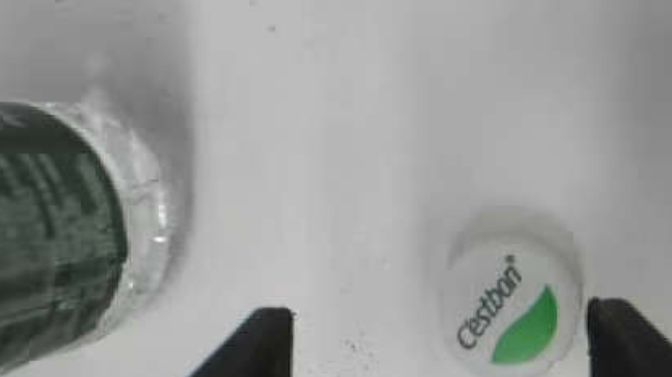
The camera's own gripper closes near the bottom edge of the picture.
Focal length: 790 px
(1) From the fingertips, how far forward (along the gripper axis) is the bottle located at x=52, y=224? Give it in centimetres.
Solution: 3.7 cm.
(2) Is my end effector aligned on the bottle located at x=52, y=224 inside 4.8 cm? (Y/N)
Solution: N.
